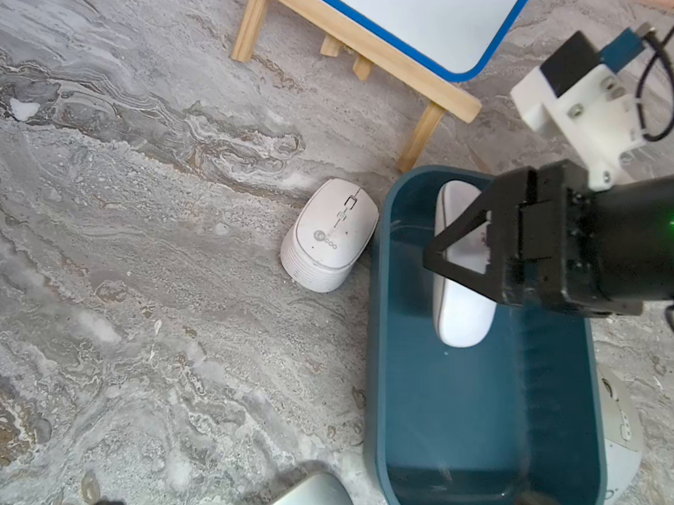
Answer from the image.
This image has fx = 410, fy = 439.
**Right or left: which way would the dark teal storage box at <482, 417> need to move to be horizontally centred in the frame?**
left

**Based on the image, is the white mouse at <332, 231> less than 12 cm across?**
yes

**Which horizontal direction does the white mouse at <332, 231> take toward the dark teal storage box at <482, 417> in this image, right or left?**
right

**Toward the dark teal storage box at <482, 417> in the image: is the white mouse at <332, 231> moved up or down?**
down

